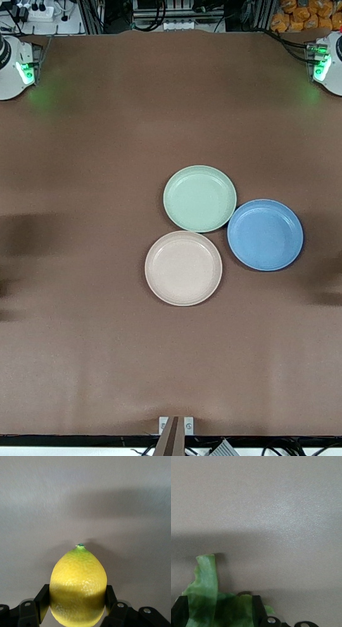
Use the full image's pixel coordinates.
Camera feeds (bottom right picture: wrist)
how should the end effector move to reach the crumpled lettuce seen at column 205, row 579, relative to itself

left 12 millimetres / up 25 millimetres / back 7 millimetres

